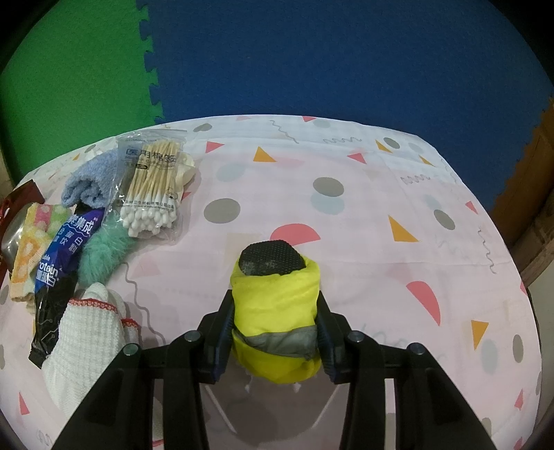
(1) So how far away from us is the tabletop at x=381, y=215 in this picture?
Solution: Estimated at 17.8 centimetres.
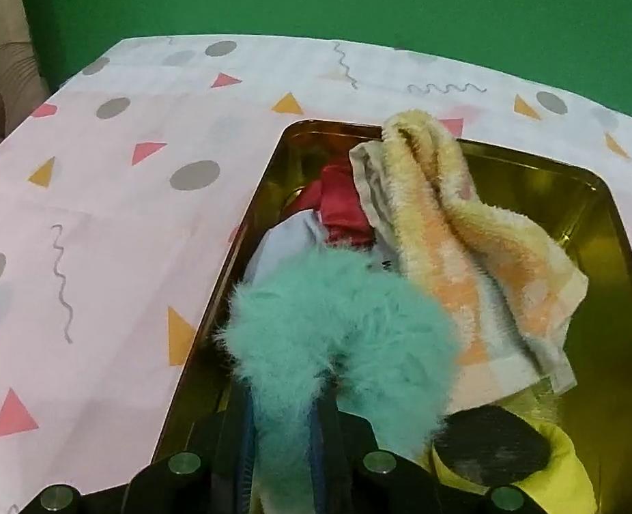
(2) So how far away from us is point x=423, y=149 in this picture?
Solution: Estimated at 15.6 centimetres.
